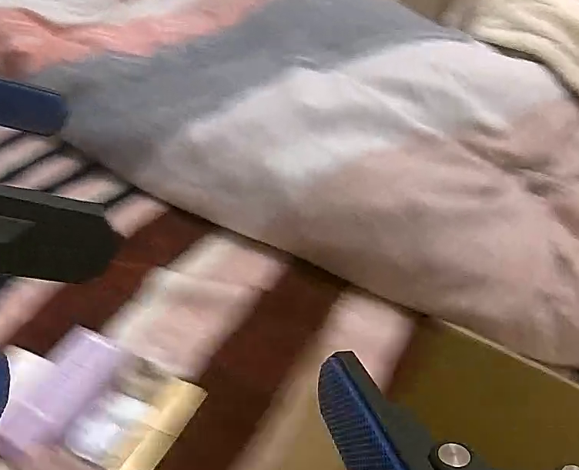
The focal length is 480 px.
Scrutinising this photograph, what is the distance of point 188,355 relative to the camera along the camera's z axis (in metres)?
0.37

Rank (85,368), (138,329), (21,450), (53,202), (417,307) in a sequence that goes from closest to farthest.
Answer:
(53,202) → (21,450) → (85,368) → (138,329) → (417,307)

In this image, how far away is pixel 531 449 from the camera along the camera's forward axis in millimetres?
201

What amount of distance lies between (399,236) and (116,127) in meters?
0.34

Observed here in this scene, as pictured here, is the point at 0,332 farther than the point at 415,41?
No

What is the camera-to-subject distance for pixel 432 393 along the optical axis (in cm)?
21.1

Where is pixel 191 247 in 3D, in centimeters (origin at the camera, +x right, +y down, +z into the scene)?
(-9.8, 1.2, 47.1)

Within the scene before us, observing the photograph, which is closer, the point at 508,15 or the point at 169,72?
the point at 169,72

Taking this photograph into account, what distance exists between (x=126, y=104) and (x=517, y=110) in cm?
49.1

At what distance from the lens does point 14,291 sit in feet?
1.24

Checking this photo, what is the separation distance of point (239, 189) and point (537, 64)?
495 mm

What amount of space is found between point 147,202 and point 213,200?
8.7 centimetres

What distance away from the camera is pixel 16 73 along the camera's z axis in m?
0.56

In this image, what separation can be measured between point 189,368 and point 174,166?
0.752ft

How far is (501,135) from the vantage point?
53.1cm

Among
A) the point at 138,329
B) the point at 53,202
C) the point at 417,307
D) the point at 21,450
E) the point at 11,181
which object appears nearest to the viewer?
the point at 53,202

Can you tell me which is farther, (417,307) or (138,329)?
(417,307)

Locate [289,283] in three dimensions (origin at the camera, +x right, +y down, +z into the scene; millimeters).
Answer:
(1, 45, 450)

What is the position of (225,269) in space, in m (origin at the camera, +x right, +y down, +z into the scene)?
(-0.061, 0.033, 0.454)

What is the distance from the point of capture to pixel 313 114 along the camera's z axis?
47.0 centimetres

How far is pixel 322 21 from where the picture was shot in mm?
585

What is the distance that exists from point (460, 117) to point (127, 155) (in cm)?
38.6

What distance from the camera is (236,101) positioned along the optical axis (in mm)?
493
